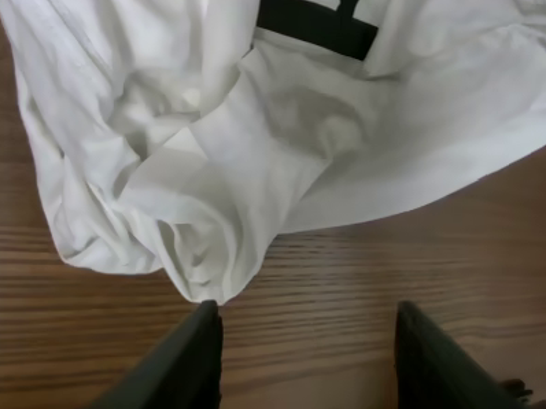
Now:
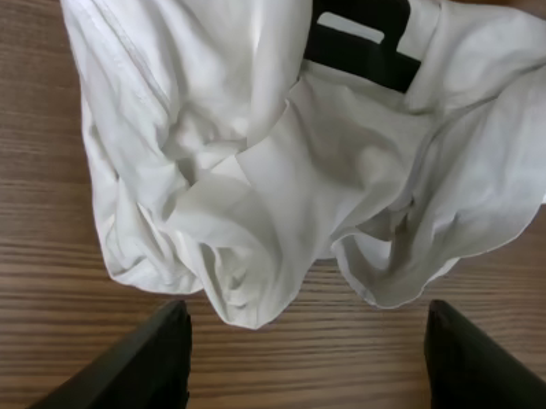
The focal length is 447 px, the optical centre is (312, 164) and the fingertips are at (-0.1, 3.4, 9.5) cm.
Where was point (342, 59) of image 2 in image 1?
[297, 27]
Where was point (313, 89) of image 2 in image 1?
[268, 58]
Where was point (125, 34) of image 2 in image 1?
out of view
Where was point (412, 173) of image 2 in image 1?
[375, 140]
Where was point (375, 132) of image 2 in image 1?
[335, 99]
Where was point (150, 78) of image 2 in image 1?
[88, 46]
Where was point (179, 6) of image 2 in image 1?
out of view
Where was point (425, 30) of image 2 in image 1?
out of view
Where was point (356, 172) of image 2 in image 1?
[317, 140]
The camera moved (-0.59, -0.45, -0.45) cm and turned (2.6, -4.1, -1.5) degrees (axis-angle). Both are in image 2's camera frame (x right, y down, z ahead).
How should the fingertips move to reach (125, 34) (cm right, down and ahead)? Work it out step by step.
In image 1: out of view, so can't triangulate
Depth: about 17.6 cm
Right of the camera = (x - centre x) * depth / focal length = (125 - 312) * 17.6 / 447 = -7.4 cm
Down from the camera = (y - centre y) * depth / focal length = (34 - 164) * 17.6 / 447 = -5.1 cm
From the fingertips = (right, down, depth) - fingertips = (-7.4, -5.1, 17.6) - (-0.1, 3.4, 9.5) = (-7.3, -8.5, 8.1) cm
Between the fingers? no
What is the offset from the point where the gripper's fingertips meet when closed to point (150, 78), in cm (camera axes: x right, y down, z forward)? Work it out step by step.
In image 1: (88, 46)
Lens distortion: small
With the camera's turn undone = (88, 46) rotated by (-2.6, 4.1, 1.5) degrees = (132, 66)
Shift in x = 132 - 150 = -18 px
Pixels from centre = 132 - 312 = -180 px
Depth = (focal length * move right - pixels from centre * move ahead) / shift = (447 * (-0.59) - (-180) * (-0.45)) / (-18) = (-263.73 - 81) / (-18) = -344.73 / (-18) = 19.2 cm
Right of the camera = (x - centre x) * depth / focal length = (150 - 312) * 19.2 / 447 = -7.0 cm
Down from the camera = (y - centre y) * depth / focal length = (78 - 164) * 19.2 / 447 = -3.7 cm
From the fingertips = (right, down, depth) - fingertips = (-7.0, -3.7, 19.2) - (-0.1, 3.4, 9.5) = (-6.9, -7.1, 9.7) cm
Between the fingers? no
